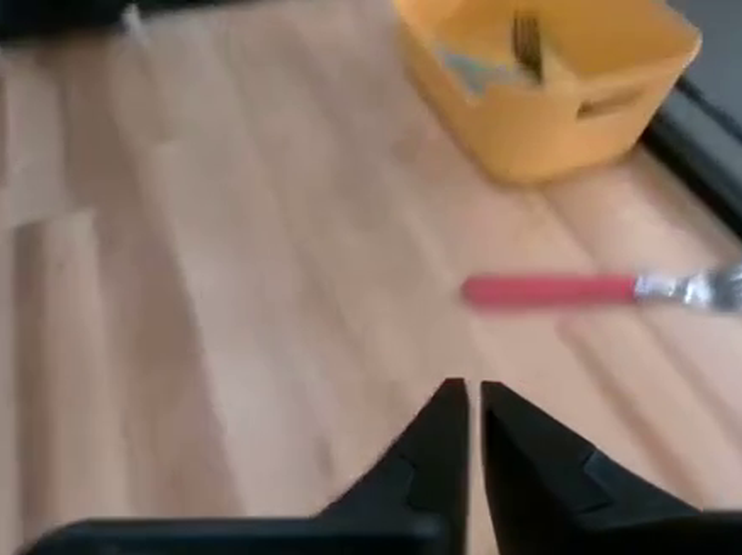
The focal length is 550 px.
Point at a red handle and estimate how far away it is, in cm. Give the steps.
Position in the image: (491, 291)
Edge pixels: (462, 291), (634, 291)
Apparent span = 634 - 462 = 172 px
Real span ≈ 9.7 cm
Distance from the camera = focal length × real span / apparent span = 550 × 9.7 / 172 = 31.0 cm
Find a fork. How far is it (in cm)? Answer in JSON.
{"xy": [725, 289], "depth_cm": 31.4}
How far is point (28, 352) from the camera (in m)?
0.275
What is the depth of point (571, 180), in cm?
36.9
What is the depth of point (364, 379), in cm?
27.6
